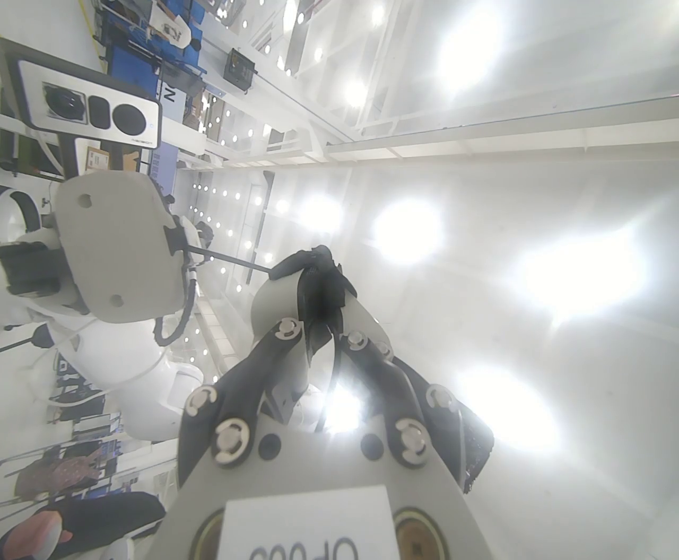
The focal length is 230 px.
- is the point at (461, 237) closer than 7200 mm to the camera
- yes
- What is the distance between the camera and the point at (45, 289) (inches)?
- around 4.3 in
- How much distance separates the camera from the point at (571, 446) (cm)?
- around 273.4 cm
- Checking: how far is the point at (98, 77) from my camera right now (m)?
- around 0.134 m
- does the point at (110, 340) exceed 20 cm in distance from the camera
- yes
